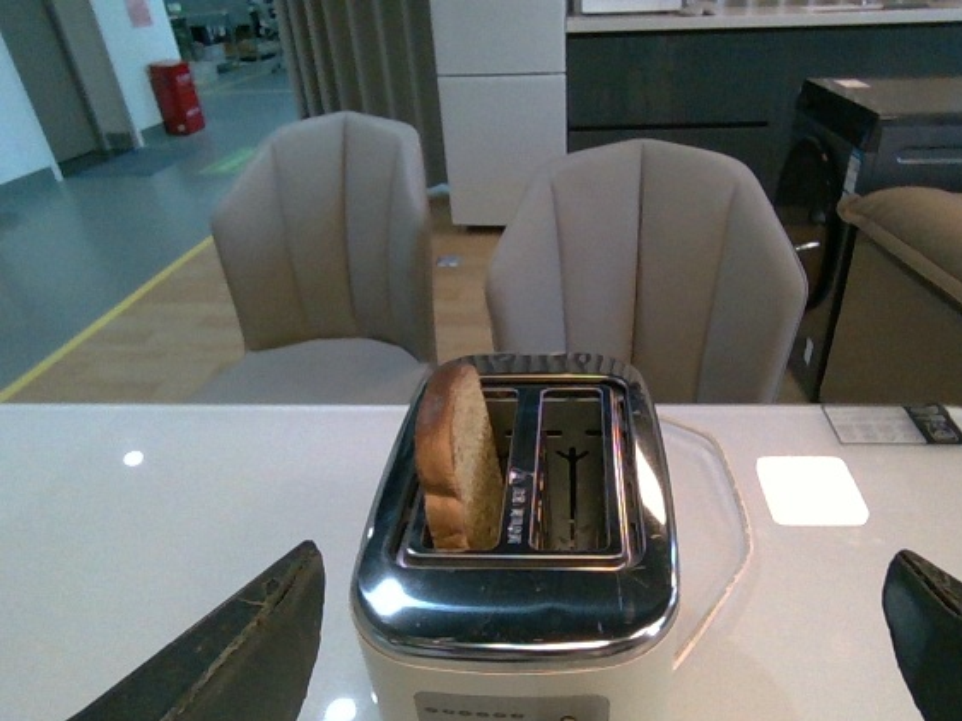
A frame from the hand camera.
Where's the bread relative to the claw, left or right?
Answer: Relative to my fingers, the bread is on my left.
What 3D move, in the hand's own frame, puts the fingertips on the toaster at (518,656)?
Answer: In the tool frame, the toaster is offset from the fingertips by 0.8 inches to the left, 5.8 inches down and 4.4 inches forward.
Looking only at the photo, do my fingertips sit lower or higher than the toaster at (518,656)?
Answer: In the photo, the fingertips appear higher than the toaster at (518,656).
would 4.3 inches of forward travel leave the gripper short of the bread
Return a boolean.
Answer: true
